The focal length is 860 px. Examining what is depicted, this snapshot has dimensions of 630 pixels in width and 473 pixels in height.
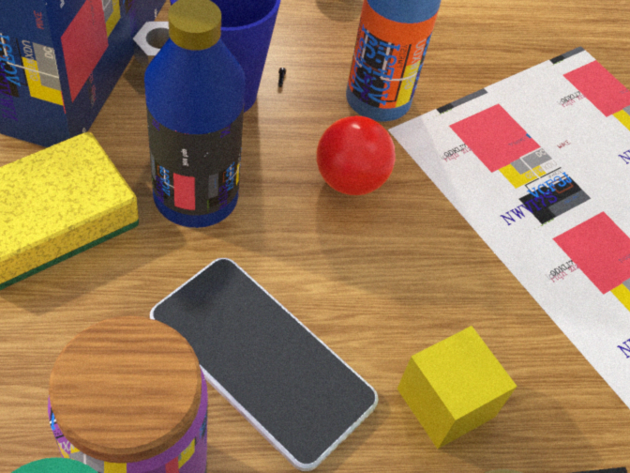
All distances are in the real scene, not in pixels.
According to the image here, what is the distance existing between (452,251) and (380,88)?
0.136 meters

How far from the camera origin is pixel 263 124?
66.4 cm

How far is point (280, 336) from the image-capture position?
1.808ft

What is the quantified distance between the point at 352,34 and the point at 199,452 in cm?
42.7

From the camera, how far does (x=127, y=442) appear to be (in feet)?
1.217

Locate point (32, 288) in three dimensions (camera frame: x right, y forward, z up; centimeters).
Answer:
(-18.6, 56.0, -3.4)

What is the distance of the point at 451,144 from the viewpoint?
67.3 centimetres

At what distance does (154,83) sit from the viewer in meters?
0.510

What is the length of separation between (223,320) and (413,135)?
0.226 meters

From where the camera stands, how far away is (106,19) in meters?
0.612

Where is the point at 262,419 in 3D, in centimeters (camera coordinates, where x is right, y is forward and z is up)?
(-3.2, 51.7, -11.1)

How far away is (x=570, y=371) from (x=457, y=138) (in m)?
0.205

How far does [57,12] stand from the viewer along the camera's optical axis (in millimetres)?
531

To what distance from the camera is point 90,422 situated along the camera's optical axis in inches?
14.73

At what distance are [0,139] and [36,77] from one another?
84 mm

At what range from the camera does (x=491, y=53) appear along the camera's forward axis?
29.08 inches

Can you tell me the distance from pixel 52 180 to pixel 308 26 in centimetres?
27.5

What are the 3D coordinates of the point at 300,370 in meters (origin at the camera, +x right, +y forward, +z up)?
(-0.009, 0.539, -0.084)
